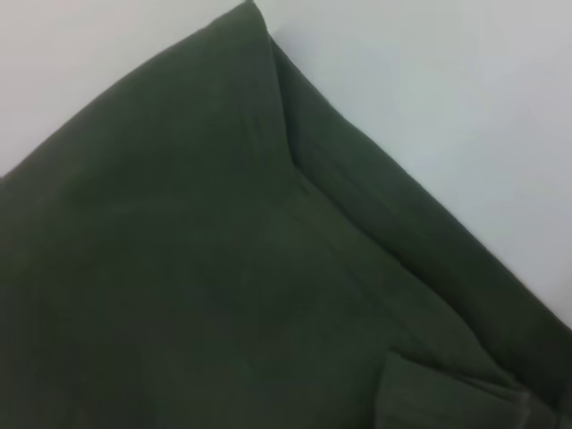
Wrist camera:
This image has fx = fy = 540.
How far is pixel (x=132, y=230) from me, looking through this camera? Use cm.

Approx. 23.5 cm.

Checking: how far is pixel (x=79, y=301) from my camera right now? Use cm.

Approx. 23.2 cm.

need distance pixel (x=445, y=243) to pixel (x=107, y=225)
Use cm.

Approx. 14.7 cm.

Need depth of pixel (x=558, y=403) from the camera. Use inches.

Approx. 8.9 in.

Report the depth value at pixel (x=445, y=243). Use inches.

Approx. 9.4 in.

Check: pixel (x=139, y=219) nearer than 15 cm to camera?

No.

